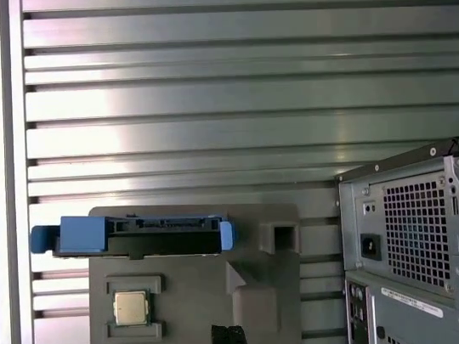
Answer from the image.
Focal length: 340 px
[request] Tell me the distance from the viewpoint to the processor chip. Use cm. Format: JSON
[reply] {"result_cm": 32.9}
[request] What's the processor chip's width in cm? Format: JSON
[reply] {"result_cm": 3.4}
